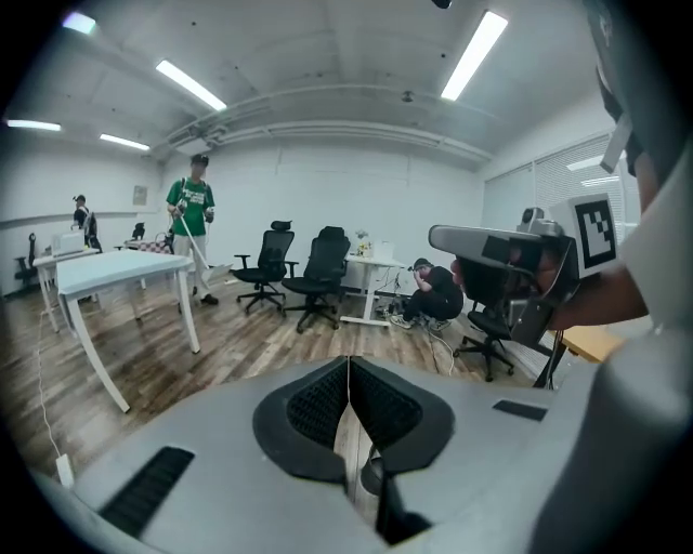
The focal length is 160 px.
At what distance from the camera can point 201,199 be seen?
1.374 m

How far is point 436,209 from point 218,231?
4.399 m

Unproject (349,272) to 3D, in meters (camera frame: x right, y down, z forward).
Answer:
(0.037, -0.082, 2.887)

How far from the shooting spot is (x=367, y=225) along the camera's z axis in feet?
8.823

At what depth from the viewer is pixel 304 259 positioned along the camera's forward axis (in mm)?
2929

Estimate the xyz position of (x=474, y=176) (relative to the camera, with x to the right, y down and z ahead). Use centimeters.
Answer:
(233.3, -183.0, 225.9)

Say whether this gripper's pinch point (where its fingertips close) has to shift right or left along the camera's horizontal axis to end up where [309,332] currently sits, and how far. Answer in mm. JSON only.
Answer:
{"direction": "left", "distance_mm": 382}

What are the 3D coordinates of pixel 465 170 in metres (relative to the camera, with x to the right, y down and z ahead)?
(2.139, -1.935, 2.273)

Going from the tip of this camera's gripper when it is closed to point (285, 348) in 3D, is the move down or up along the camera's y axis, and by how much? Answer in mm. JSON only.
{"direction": "down", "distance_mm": 552}

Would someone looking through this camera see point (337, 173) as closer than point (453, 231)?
No

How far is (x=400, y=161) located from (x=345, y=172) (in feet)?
3.172

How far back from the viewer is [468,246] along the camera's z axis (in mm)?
136

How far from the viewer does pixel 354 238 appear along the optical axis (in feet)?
9.043

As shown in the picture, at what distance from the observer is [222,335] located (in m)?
1.220

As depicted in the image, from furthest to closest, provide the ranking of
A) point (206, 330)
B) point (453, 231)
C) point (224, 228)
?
point (224, 228) > point (206, 330) > point (453, 231)

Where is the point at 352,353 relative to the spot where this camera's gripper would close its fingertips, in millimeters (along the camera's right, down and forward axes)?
(38, 608, 1220)

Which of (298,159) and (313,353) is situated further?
(298,159)

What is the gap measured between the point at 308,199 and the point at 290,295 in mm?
1709

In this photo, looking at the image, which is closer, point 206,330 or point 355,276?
point 206,330

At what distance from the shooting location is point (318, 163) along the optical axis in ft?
8.452

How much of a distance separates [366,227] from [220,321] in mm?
2460

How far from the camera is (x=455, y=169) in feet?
7.554

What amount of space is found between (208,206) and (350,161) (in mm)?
2299

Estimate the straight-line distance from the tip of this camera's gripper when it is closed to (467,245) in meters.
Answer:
0.140

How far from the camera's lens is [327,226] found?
108.06 inches

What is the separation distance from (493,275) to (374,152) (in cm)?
319.4

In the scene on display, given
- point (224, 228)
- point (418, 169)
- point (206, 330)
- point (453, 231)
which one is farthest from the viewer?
point (224, 228)
